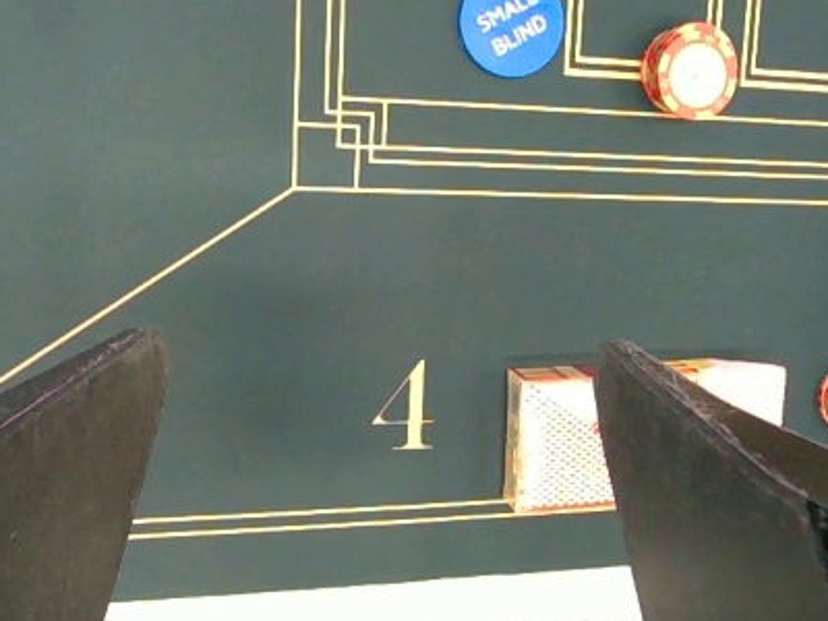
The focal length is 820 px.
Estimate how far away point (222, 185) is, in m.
0.348
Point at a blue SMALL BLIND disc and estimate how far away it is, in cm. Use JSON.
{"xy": [510, 19], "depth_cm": 36.1}
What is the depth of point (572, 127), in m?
0.378
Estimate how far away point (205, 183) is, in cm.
34.7
